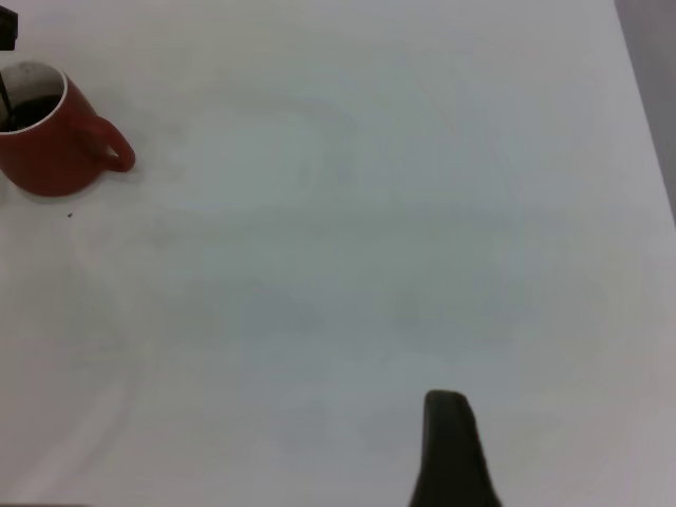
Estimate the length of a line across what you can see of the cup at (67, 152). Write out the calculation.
Real size ≈ 10.4 cm
Endpoints: (67, 77), (67, 194)
Size in pixels = 194 − 77 = 117 px
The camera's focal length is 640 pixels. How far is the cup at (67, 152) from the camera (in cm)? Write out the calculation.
Depth = focal length × real size / size in pixels = 640 × 10.4 / 117 = 56.9 cm
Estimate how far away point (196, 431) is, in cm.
47.1
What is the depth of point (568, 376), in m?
0.484
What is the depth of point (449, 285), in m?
0.524
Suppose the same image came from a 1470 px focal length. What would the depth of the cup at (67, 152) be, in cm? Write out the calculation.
Depth = focal length × real size / size in pixels = 1470 × 10.4 / 117 = 130.7 cm
